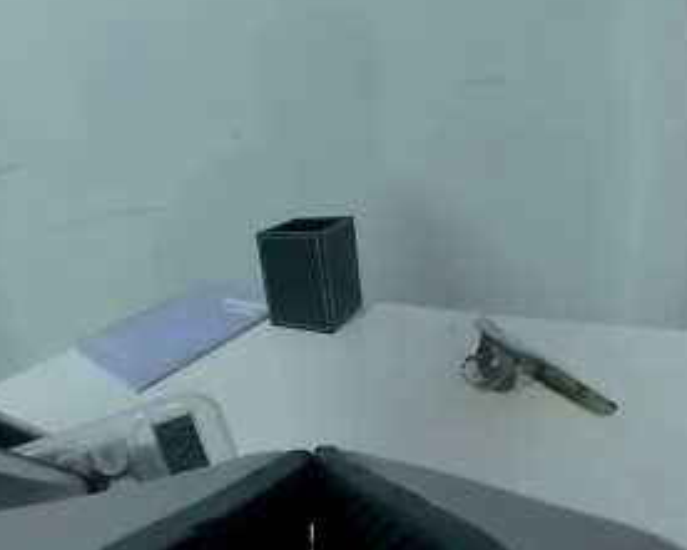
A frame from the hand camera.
The range from the camera to the calculator at <128, 439> is 6.0 in.
The distance between the lens and pixel <568, 317> is 32.9 in.
Pixel <379, 220> is at a depth of 29.7 in.
The camera sees pixel <297, 401> at a depth of 13.0 in.
Weighing pixel <543, 334> against pixel <421, 90> for camera distance, the nearer is pixel <543, 334>.
